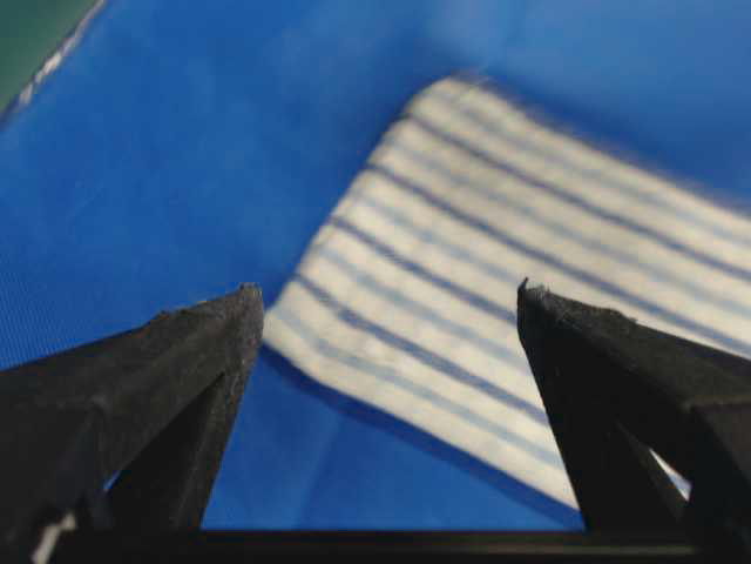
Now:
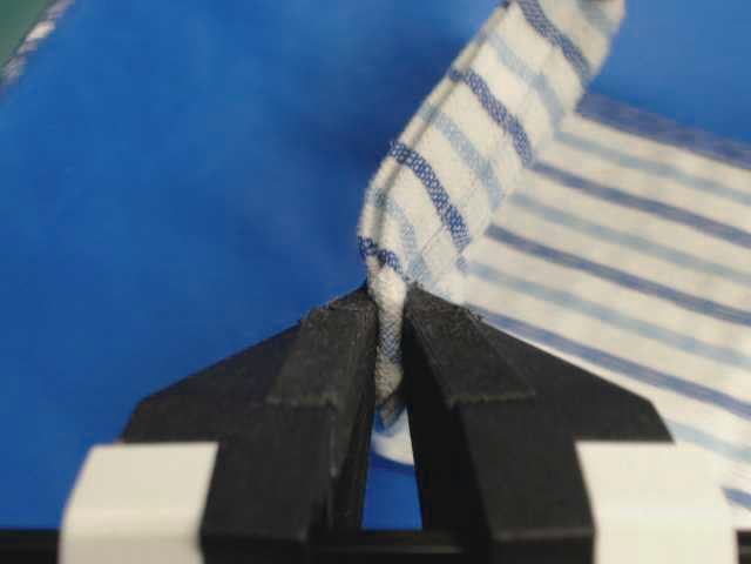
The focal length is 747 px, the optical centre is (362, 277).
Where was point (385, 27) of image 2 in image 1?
[376, 84]
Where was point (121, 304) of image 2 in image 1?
[120, 313]
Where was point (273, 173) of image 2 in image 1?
[268, 204]
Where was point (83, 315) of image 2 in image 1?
[84, 320]
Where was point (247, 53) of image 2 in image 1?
[250, 98]
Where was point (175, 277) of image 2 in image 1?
[172, 291]
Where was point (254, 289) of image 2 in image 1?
hidden
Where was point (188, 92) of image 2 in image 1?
[195, 128]
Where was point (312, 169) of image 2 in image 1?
[304, 203]
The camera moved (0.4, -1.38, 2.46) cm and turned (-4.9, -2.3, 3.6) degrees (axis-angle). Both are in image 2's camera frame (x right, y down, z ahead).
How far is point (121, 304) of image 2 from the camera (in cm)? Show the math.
Match in image 1: (120, 313)
Lens distortion: small
Corrected for the turn = (120, 313) rotated by (4.9, 2.3, -3.6) degrees = (154, 263)
Parallax in y = 263 - 304 = -41 px
Pixels from centre = 263 - 277 = -14 px
Depth = (focal length × move down - pixels from centre × move ahead) / parallax = (747 × (-1.38) - (-14) × 2.46) / (-41) = (-1030.86 - (-34.44)) / (-41) = -996.42 / (-41) = 24.3 cm
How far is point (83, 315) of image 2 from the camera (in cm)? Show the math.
Match in image 1: (84, 320)
Lens distortion: small
Corrected for the turn = (84, 320) rotated by (4.9, 2.3, -3.6) degrees = (119, 272)
Parallax in y = 272 - 315 = -43 px
Pixels from centre = 272 - 277 = -5 px
Depth = (focal length × move down - pixels from centre × move ahead) / parallax = (747 × (-1.38) - (-5) × 2.46) / (-43) = (-1030.86 - (-12.3)) / (-43) = -1018.56 / (-43) = 23.7 cm
